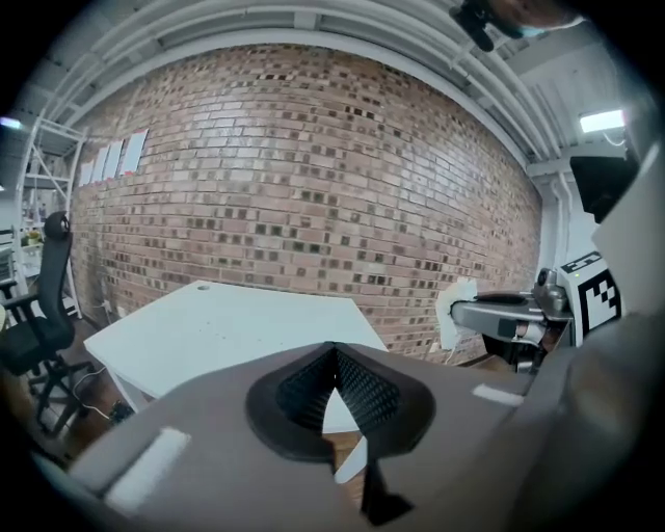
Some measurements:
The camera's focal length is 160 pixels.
> What depth does the camera see the surface at (440, 361) at in millimetres?
1044
> Is the surface at (214, 306) or the surface at (302, 295) the nearer one?
surface at (214, 306)
> What's the range from the camera to the surface at (370, 208) in millimetres?
748
> Say which is nearer to the lens: the surface at (261, 253) or the surface at (208, 336).
surface at (208, 336)
> What's the camera's distance to the surface at (351, 324) in millimetres?
531
